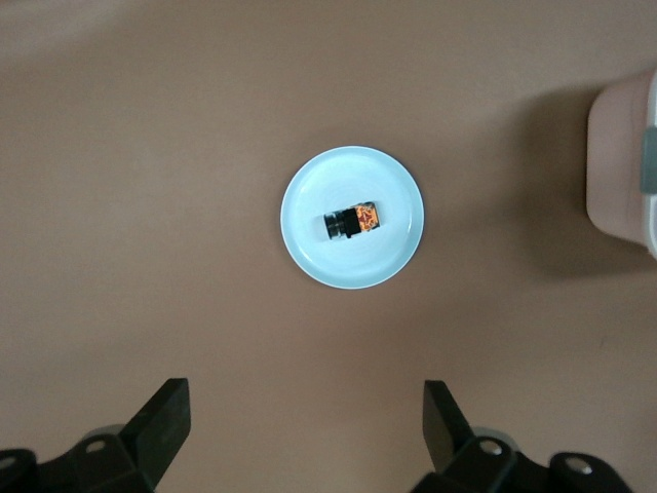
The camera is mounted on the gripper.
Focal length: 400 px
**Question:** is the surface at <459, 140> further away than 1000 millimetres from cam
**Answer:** No

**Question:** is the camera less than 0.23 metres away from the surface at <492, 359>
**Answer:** No

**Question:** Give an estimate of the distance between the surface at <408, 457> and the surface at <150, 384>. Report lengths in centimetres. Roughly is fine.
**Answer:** 40 centimetres

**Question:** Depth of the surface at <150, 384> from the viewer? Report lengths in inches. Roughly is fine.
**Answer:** 23 inches

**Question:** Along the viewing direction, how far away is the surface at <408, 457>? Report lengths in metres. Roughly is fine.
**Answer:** 0.61 metres

